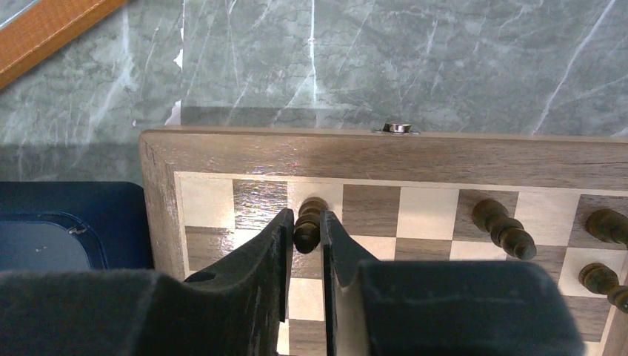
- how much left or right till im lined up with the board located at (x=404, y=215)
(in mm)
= 52 to the right
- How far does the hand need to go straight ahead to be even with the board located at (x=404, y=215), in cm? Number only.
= 1.5
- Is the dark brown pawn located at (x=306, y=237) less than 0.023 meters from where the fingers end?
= yes
